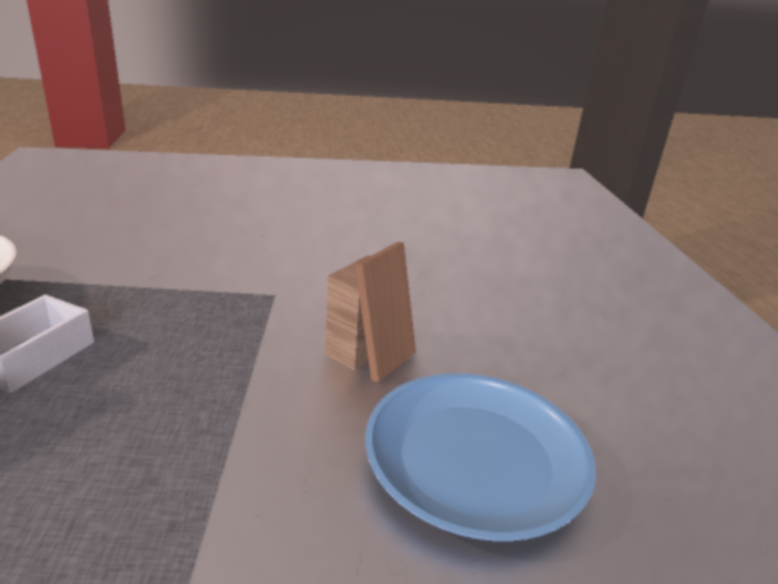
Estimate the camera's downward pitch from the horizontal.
approx. 29°

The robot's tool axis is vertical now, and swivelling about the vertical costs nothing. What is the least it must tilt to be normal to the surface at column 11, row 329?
approx. 90°

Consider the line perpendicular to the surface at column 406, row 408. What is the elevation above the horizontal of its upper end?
approx. 65°

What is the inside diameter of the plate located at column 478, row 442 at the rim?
approx. 6 in

